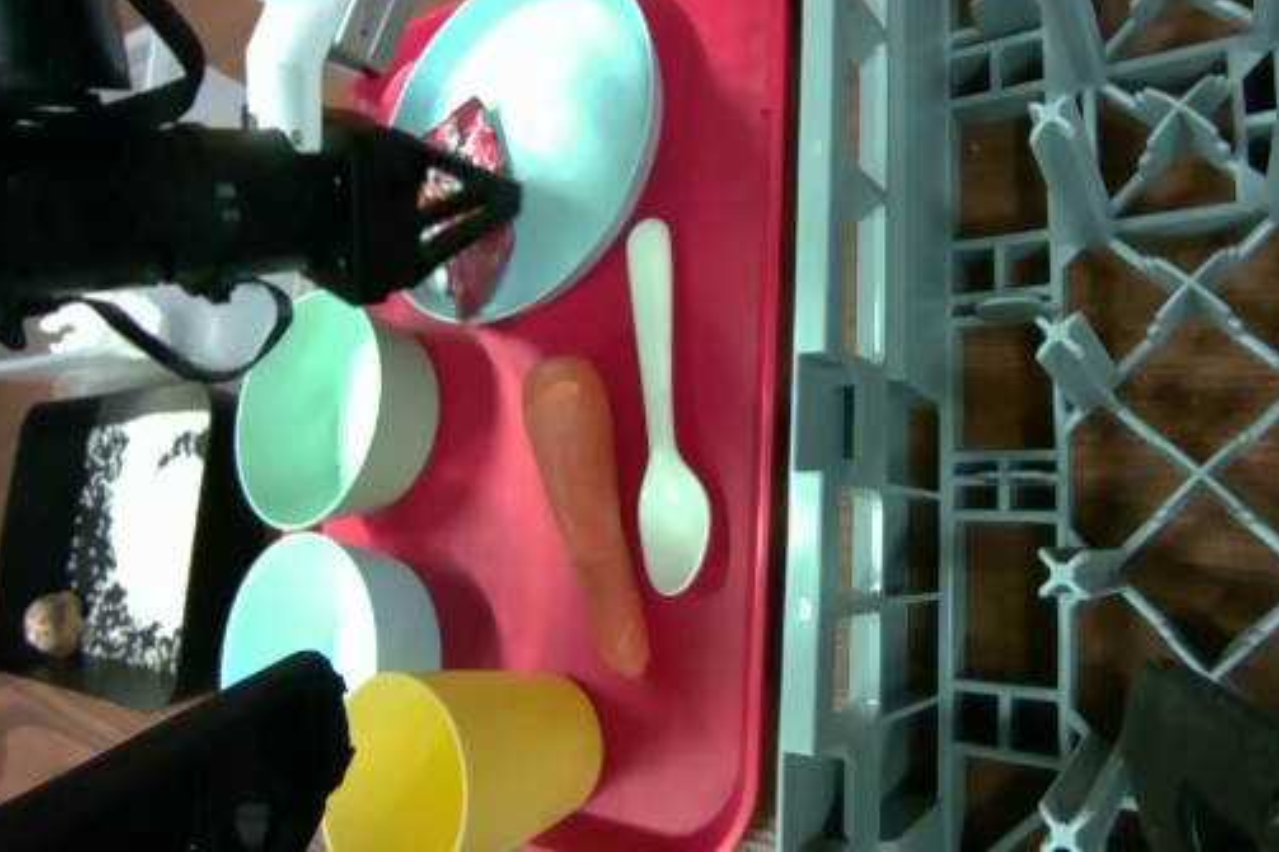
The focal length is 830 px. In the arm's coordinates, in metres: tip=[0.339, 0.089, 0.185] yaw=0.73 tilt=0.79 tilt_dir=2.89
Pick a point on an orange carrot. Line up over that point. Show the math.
Orange carrot: pixel (568, 403)
Where the gripper would land: (1028, 614)
Offset right in the picture ≈ -0.166 m
Offset up in the picture ≈ 0.078 m
Picture right, in the arm's axes = (cos(yaw), sin(yaw)) = (cos(0.73), sin(0.73)) = (0.745, 0.667)
Picture up, in the arm's axes = (-sin(yaw), cos(yaw)) = (-0.667, 0.745)
Move = offset right × picture right + offset up × picture up = -0.166 × (0.745, 0.667) + 0.078 × (-0.667, 0.745) = (-0.176, -0.053) m
Goal = tip + move = (0.339, 0.089) + (-0.176, -0.053) = (0.163, 0.036) m
Distance to move = √((-0.176)² + (-0.053)²) = 0.184 m
Lined up before moving (within 0.02 m)? 0.184 ≥ 0.02, so no
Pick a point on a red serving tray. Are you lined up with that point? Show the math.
Red serving tray: pixel (471, 530)
Where the gripper would land: (1028, 614)
Offset right in the picture ≈ -0.251 m
Offset up in the picture ≈ 0.030 m
Picture right, in the arm's axes = (cos(yaw), sin(yaw)) = (cos(0.73), sin(0.73)) = (0.745, 0.667)
Picture up, in the arm's axes = (-sin(yaw), cos(yaw)) = (-0.667, 0.745)
Move = offset right × picture right + offset up × picture up = -0.251 × (0.745, 0.667) + 0.030 × (-0.667, 0.745) = (-0.207, -0.145) m
Goal = tip + move = (0.339, 0.089) + (-0.207, -0.145) = (0.132, -0.056) m
Distance to move = √((-0.207)² + (-0.145)²) = 0.253 m
Lined up (within 0.02 m)? 0.253 ≥ 0.02, so no
